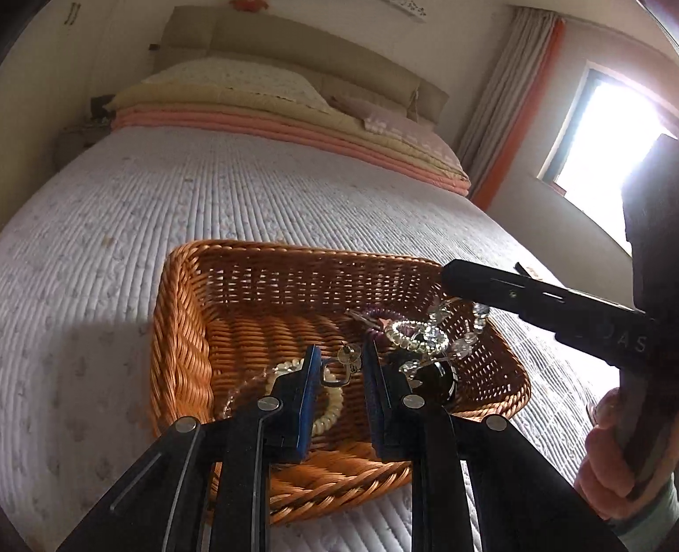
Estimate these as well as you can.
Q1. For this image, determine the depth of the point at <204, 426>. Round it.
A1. ~7 centimeters

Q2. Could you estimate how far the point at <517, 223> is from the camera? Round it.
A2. ~169 centimeters

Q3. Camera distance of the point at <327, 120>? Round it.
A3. ~93 centimeters

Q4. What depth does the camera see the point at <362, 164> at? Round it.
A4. ~99 centimeters

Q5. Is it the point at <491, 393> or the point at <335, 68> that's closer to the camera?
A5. the point at <491, 393>

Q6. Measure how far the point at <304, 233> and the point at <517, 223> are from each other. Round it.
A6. ~192 centimeters

